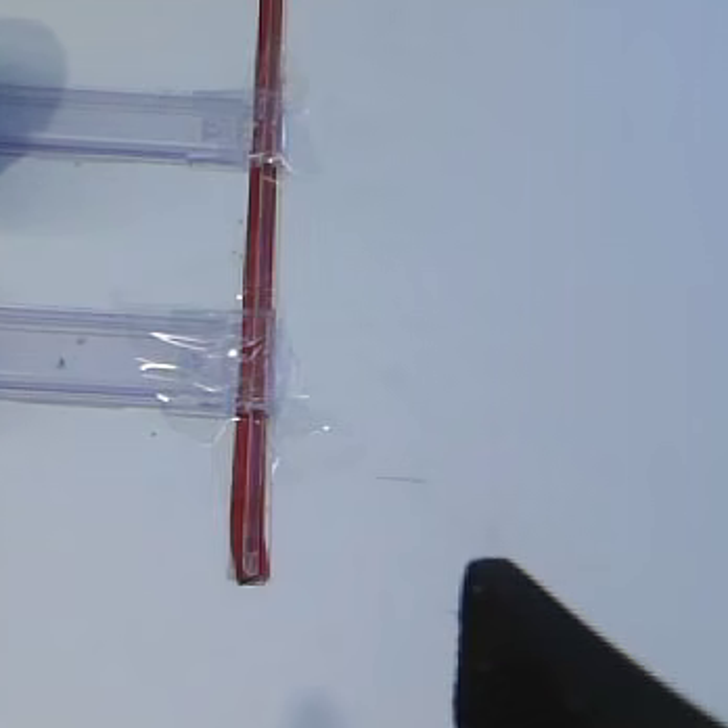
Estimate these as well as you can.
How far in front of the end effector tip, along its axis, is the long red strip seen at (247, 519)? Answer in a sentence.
The remaining forward travel before the fingers are even with the long red strip seen at (247, 519) is 17.1cm.
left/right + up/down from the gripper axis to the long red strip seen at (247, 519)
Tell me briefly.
Move 1.1cm right and 8.8cm down.
